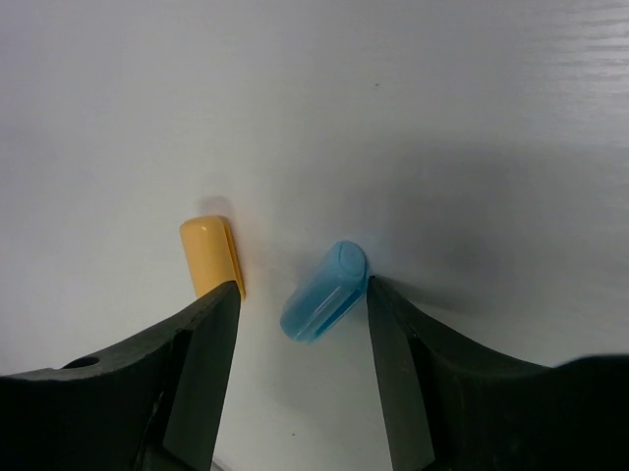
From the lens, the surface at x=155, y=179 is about two hundred nine millimetres away.
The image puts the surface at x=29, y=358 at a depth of three hundred seventy millimetres.
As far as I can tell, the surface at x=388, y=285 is one hundred forty-seven millimetres from the camera.
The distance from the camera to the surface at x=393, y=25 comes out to one hundred twenty-six millimetres.
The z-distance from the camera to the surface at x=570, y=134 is one hundred seven millimetres.
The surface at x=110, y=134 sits two hundred twenty-three millimetres from the camera.
